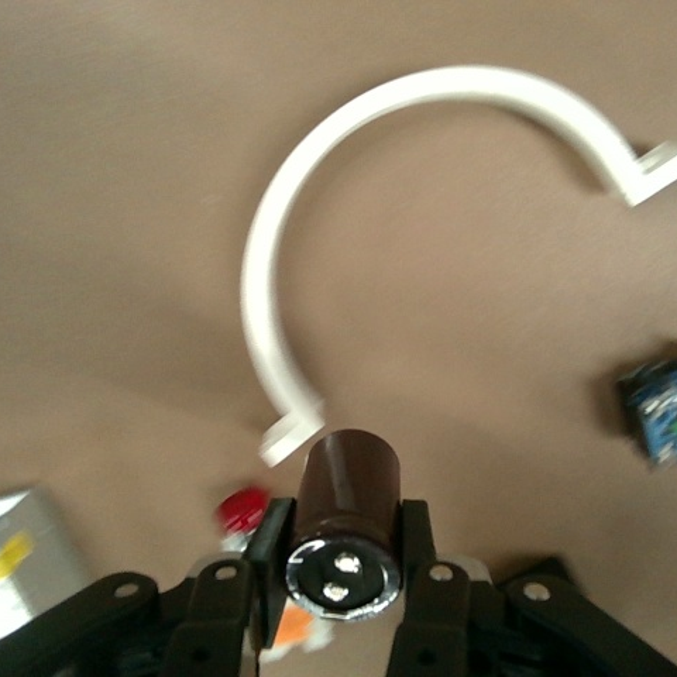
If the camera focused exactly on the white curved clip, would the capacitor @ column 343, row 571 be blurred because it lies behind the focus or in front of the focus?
in front of the focus
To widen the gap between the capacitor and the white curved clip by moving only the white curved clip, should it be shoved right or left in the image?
right
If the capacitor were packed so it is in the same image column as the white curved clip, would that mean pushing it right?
yes
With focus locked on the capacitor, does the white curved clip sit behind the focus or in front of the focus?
behind the focus
